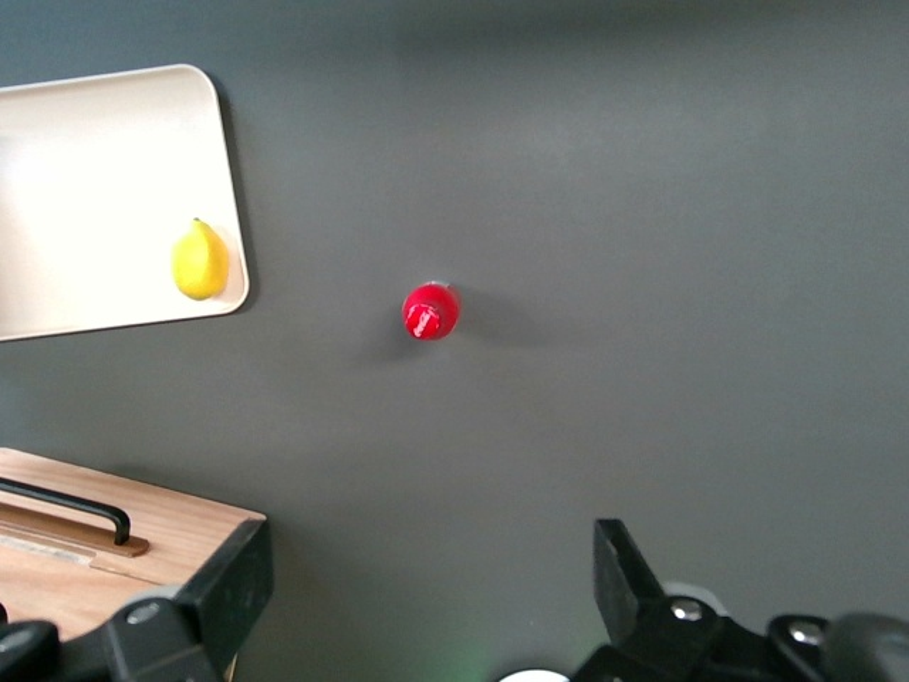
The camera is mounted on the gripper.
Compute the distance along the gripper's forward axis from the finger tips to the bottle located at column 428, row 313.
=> 309 mm
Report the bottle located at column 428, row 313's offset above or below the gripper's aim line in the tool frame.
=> 38 mm up
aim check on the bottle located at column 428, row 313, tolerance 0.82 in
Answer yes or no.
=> no
